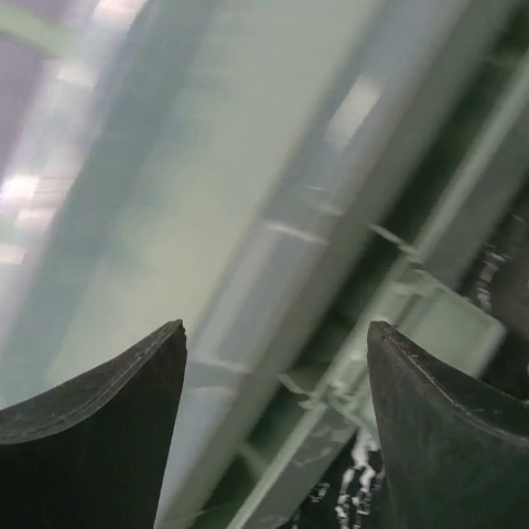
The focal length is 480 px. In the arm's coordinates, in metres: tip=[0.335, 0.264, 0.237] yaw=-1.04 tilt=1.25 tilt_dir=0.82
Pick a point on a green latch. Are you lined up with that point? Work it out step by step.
Green latch: pixel (430, 320)
Spot straight below the gripper: (489, 365)
Gap right in the image: about 0.001 m
Gap up in the image: about 0.019 m
Image right, in the arm's axes = (cos(yaw), sin(yaw)) = (cos(-1.04), sin(-1.04)) = (0.506, -0.862)
Image up, in the arm's axes = (-sin(yaw), cos(yaw)) = (0.862, 0.506)
Move = gap right * image right + gap up * image up = 0.001 * (0.506, -0.862) + 0.019 * (0.862, 0.506) = (0.017, 0.009) m
New position = tip + move = (0.335, 0.264) + (0.017, 0.009) = (0.352, 0.273) m
Distance to move = sqrt(0.017^2 + 0.009^2) = 0.019 m
Lined up (within 0.02 m)? 0.019 < 0.02, so yes
